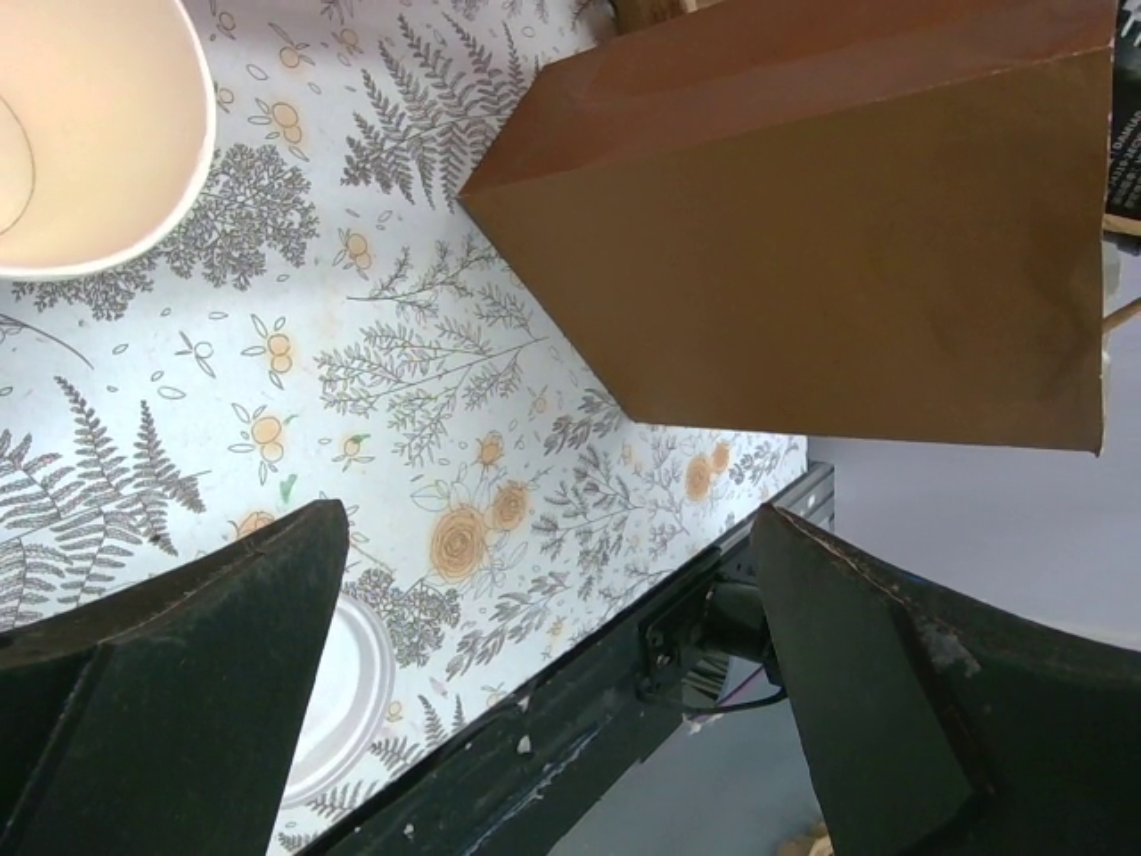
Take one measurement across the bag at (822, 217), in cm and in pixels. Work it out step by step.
Physical size: about 26.8 cm
Edge pixels: (467, 208), (1100, 225)
Apparent size = sqrt((1100 - 467)^2 + (225 - 208)^2) = 633 px
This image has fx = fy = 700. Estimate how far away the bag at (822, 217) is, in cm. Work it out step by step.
Distance from the camera = focal length * physical size / apparent size = 700 * 26.8 / 633 = 29.6 cm
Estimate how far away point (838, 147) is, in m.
0.246
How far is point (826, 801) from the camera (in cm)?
11.0
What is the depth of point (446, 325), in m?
0.365
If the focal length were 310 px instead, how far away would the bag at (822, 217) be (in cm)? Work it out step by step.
Distance from the camera = focal length * physical size / apparent size = 310 * 26.8 / 633 = 13.1 cm
